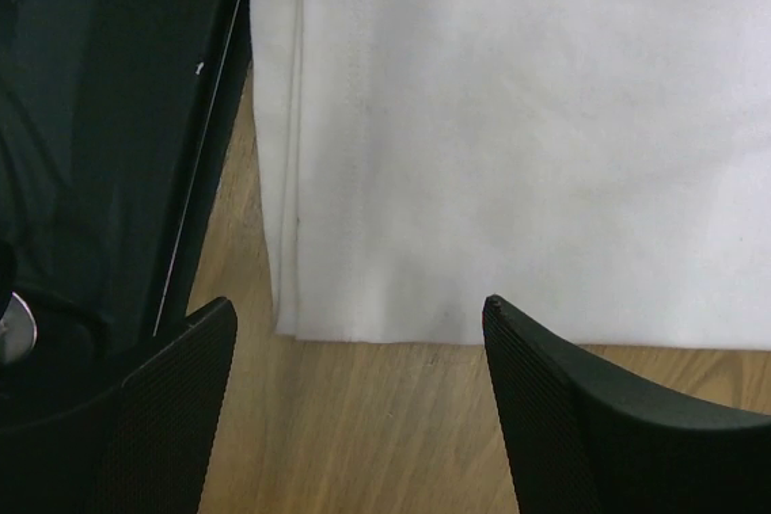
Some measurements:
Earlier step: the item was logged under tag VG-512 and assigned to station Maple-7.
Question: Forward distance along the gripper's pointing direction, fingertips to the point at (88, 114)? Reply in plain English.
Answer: Approx. 6.4 centimetres.

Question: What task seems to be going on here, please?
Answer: Folding or handling a cloth

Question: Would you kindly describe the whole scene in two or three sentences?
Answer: A folded white cloth lies on a brown wood-grain surface, with its layered edges visible on the left. A dark, glossy object with a straight edge runs along the left side, and part of a round, shiny item shows at the far left. Two dark, textured gripper fingers reach in from the bottom of the view.

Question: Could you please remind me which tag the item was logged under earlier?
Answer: VG-512

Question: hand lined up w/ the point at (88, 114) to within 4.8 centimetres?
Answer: no

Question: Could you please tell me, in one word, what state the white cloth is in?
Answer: Folded

